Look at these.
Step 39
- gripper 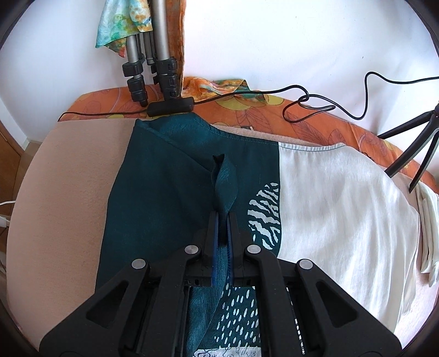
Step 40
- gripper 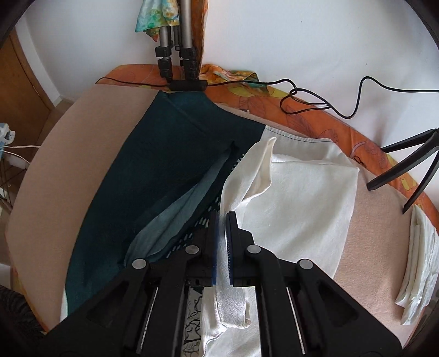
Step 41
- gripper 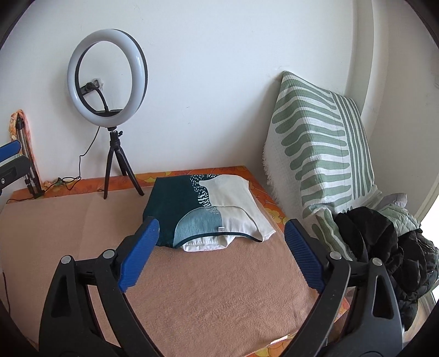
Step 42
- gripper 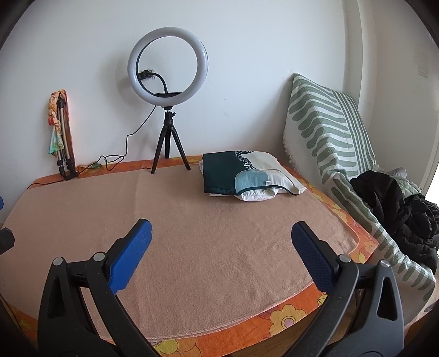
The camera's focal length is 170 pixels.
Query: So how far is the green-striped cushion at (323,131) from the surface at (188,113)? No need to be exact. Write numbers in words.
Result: Five hundred thirty-six millimetres
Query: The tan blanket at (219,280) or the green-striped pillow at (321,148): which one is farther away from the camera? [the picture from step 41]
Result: The green-striped pillow
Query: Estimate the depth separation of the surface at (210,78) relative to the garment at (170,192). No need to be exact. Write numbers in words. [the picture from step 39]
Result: Ninety-three millimetres
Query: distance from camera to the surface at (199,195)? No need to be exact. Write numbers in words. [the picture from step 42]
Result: Four hundred fifty-one millimetres
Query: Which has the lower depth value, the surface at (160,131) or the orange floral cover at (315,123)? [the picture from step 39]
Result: The surface at (160,131)
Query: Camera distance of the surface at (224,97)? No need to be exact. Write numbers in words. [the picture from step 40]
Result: Two hundred forty-nine millimetres
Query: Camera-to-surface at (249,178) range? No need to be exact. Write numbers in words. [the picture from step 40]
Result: One hundred thirty-five millimetres
